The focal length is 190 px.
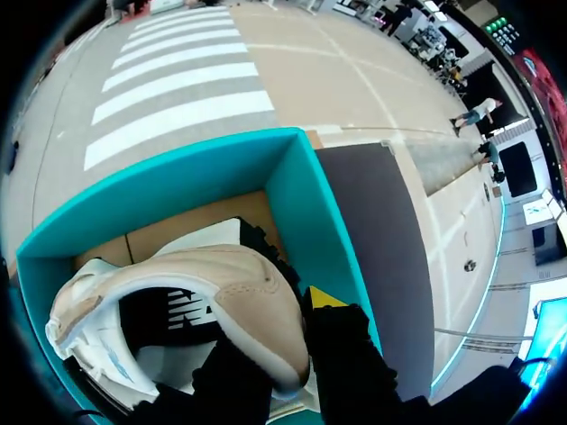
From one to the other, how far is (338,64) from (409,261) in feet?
7.33

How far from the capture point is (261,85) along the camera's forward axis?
1236 mm

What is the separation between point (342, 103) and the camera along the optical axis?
1444 millimetres

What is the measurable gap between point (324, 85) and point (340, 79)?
30.7 centimetres

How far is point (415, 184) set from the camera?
5.040 feet

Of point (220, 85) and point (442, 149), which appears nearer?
point (220, 85)

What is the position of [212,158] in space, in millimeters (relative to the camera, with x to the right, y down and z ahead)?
(-53, -40, 130)

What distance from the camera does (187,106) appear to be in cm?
103.1

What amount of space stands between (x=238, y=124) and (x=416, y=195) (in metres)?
1.66

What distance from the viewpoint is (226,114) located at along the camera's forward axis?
1.10 metres

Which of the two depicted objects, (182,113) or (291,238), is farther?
(182,113)

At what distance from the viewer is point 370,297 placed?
0.28 m

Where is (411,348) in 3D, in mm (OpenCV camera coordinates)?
(301, 326, 288)

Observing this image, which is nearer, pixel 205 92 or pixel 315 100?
pixel 205 92

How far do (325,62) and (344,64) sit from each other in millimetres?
304

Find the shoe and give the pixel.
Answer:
(231,286)

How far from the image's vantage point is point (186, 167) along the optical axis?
125mm

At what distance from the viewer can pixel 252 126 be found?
1.14 m
